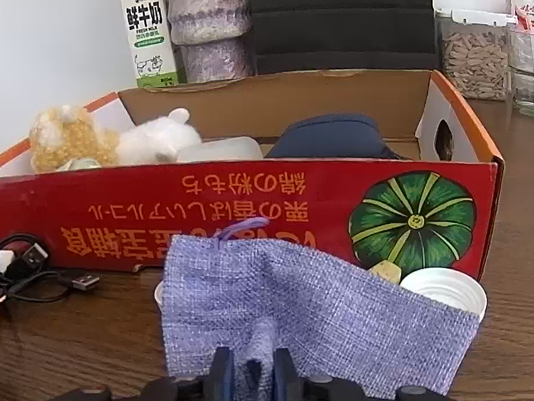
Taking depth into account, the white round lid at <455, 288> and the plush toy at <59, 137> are 0.262 metres apart.
